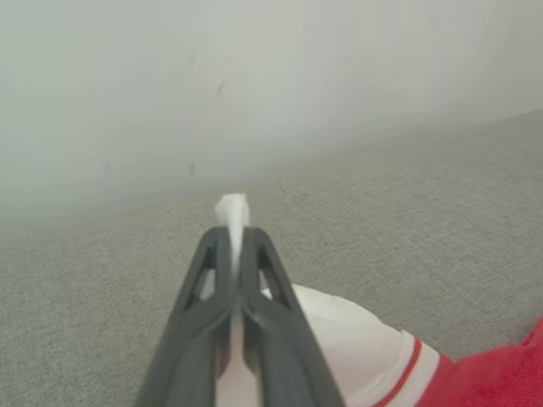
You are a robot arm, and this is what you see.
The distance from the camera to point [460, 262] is 31 centimeters.
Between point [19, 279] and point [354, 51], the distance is 39 centimeters.
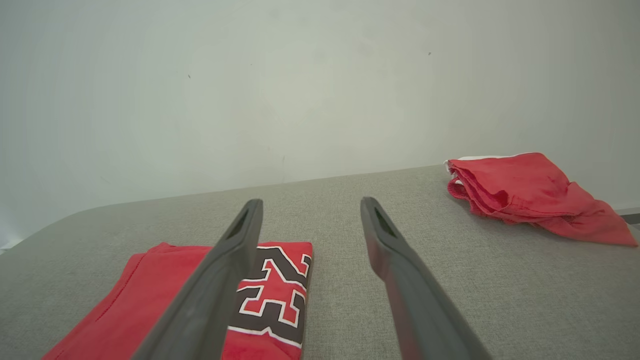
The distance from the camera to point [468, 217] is 31 centimeters.
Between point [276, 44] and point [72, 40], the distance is 53 centimeters.
